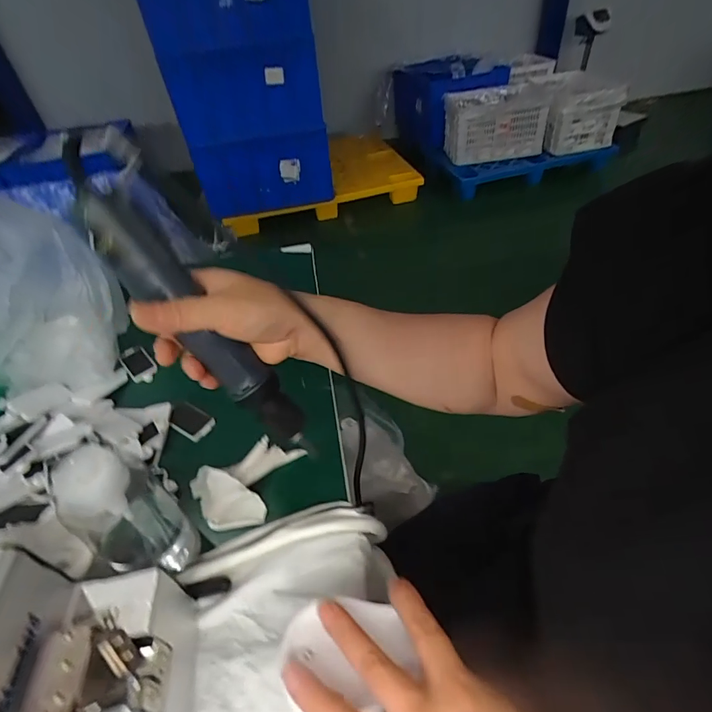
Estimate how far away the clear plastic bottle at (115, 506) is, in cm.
31.6
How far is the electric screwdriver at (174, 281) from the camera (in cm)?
32.3
